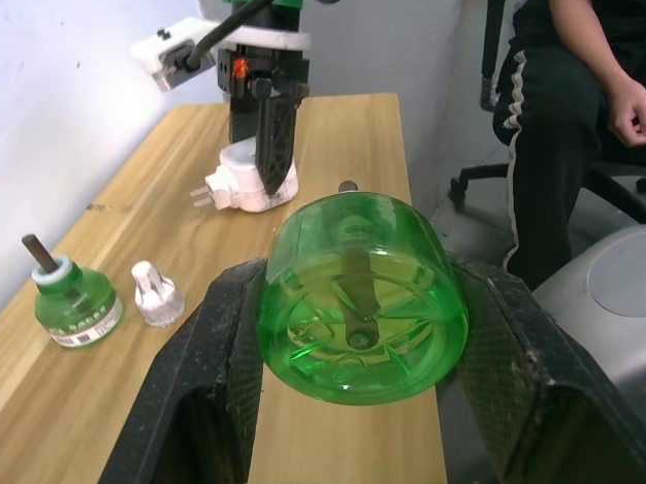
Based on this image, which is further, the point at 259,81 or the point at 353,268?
the point at 259,81

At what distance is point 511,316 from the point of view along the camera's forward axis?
2.68 inches

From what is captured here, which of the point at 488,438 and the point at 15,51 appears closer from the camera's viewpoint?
the point at 488,438

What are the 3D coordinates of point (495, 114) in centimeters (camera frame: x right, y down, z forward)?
(36.8, -27.4, 86.5)

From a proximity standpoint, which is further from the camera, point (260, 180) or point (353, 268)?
point (260, 180)

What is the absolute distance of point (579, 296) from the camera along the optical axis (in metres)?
0.262

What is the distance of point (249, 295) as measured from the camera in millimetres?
80

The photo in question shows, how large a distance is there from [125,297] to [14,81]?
0.190m

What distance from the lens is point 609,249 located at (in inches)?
10.13

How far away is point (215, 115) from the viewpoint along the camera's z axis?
49.2 centimetres

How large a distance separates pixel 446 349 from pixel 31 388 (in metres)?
0.262

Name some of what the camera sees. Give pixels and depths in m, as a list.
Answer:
- green bottle (354, 299): 0.081 m

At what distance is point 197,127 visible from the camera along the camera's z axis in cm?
47.2

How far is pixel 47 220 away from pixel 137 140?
157 mm

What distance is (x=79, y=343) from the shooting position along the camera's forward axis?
24.6 cm

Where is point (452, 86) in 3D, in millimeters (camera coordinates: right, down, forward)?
(294, -357, 924)

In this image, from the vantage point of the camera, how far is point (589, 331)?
0.812ft

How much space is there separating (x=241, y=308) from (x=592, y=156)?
3.101 feet
